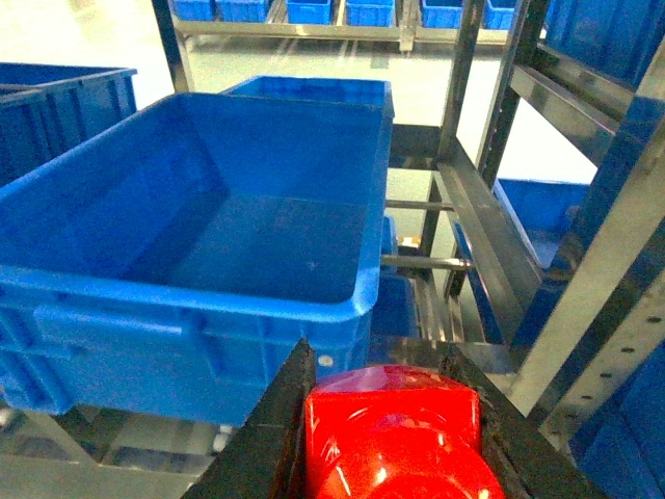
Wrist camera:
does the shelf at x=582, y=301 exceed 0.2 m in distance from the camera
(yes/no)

Yes.

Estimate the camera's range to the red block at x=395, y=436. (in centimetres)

Approximately 6.6 cm.

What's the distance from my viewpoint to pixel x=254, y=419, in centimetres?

Approximately 7.0 cm.

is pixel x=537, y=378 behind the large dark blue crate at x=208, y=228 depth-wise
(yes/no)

No.

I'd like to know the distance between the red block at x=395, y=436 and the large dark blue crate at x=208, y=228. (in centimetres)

Approximately 59.0 cm.

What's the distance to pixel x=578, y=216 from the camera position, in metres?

Approximately 0.327 m.

